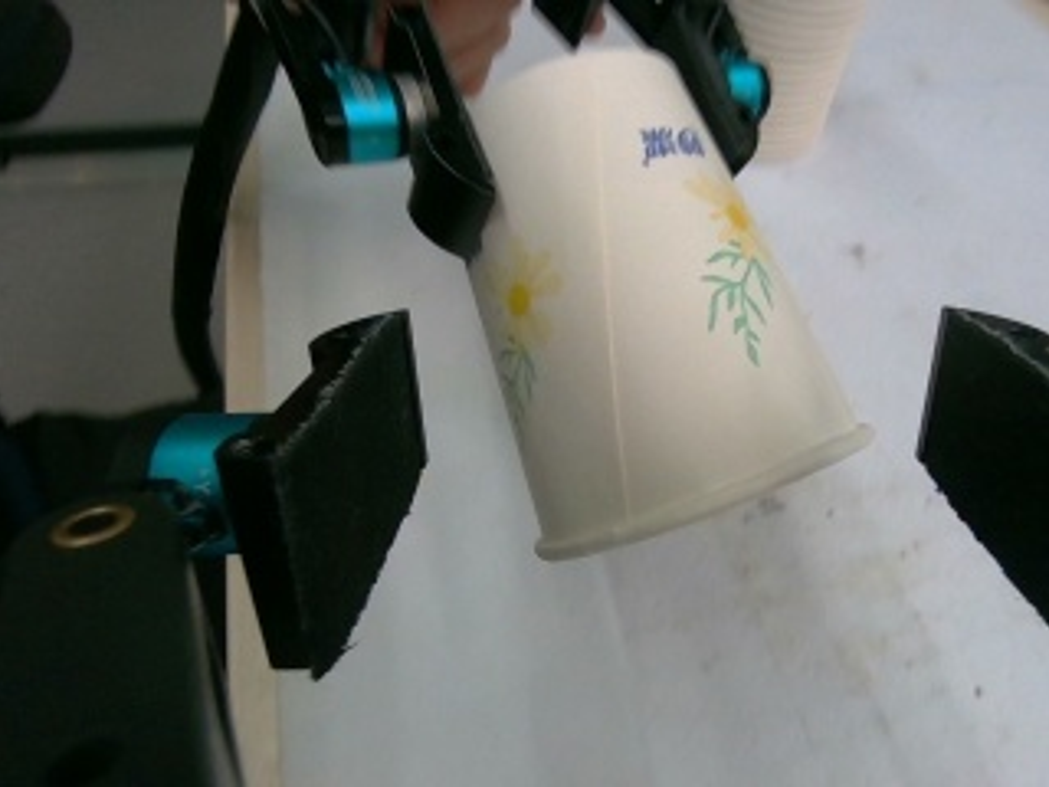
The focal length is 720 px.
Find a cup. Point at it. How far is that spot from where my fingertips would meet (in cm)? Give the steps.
Where the fingertips would meet: at (671, 434), depth ≈ 11.2 cm
Cup: at (676, 401), depth ≈ 10.8 cm
Ahead = object depth − fingertip depth = 10.8 − 11.2 = -0.4 cm
Right of the fingertips ≈ 0.0 cm
Down from the fingertips ≈ -0.5 cm
Total distance = √(ahead² + right² + down²) = √((-0.4)² + 0.0² + (-0.5)²) = 0.6 cm
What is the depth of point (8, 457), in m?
0.32
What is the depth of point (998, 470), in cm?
9.0
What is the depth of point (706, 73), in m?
0.14
